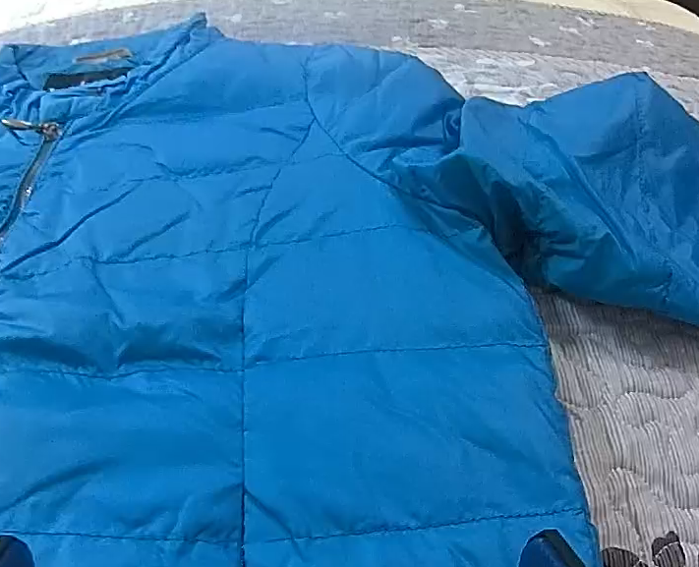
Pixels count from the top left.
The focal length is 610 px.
distance point (112, 426) and point (348, 135)
I need it in cm.
=> 19.1 cm.
What's the as-the-crow-flies distance from the large blue puffer jacket at (178, 334) to point (159, 550) in cm?
=> 8.3 cm.
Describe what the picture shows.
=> A blue quilted jacket with a front zip is laid out on a grey quilted cover, with one sleeve stretched to the right and the dark tips of a gripper at the bottom edge.
Is the large blue puffer jacket at (178, 334) less than 40 cm away from where the picture was taken? (Y/N)
=> Y.
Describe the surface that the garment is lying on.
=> It is lying on a light grey quilted cover with a striped texture.
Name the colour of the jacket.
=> Bright blue
